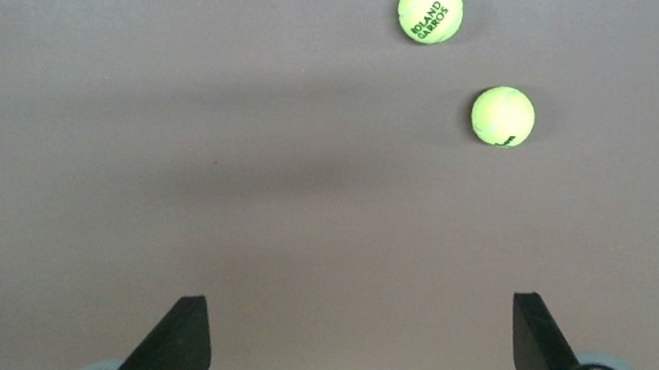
Relative to the camera, the fuzzy yellow-green tennis ball at x=432, y=3 sits at a depth of 52.6 cm.
The side of the gripper that the fuzzy yellow-green tennis ball at x=432, y=3 is on is the right.
